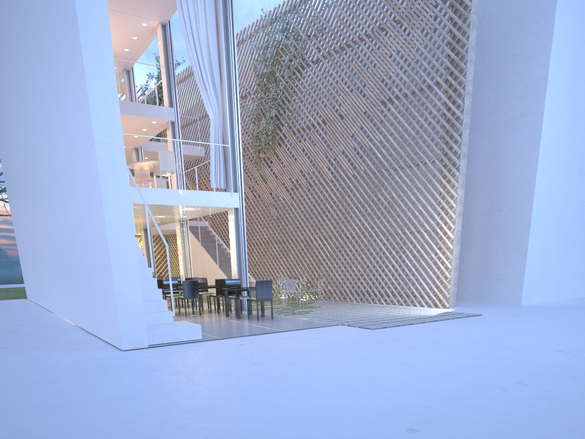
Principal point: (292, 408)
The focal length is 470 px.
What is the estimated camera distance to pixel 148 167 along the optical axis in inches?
222

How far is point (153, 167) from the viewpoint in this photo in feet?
18.5

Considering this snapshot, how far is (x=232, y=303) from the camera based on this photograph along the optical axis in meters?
7.07

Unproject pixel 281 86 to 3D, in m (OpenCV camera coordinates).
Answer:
(-0.17, -4.81, 7.03)

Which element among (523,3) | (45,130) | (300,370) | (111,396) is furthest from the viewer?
(523,3)

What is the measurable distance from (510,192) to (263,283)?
11.2ft

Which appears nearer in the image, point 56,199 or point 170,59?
point 56,199

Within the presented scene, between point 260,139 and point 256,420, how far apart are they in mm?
7184

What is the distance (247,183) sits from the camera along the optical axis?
26.9 feet

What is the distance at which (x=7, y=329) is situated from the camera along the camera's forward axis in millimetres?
4935

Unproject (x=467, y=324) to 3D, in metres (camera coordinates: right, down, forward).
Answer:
(1.62, -0.78, 4.37)

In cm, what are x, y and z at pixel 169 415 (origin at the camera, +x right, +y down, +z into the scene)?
(-52, 3, 200)

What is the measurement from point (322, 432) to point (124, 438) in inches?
29.2

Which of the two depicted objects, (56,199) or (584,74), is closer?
(56,199)

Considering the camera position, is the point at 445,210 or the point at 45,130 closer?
the point at 45,130

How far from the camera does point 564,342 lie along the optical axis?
3406 millimetres

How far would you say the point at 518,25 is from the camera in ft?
17.7

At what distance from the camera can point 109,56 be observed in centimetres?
302

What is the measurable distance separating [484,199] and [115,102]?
4.81 metres

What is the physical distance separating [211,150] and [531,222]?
154 inches

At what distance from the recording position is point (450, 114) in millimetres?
5241

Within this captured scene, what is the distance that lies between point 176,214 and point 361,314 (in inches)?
116

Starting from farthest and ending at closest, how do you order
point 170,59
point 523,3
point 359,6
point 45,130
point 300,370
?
point 170,59, point 359,6, point 523,3, point 45,130, point 300,370
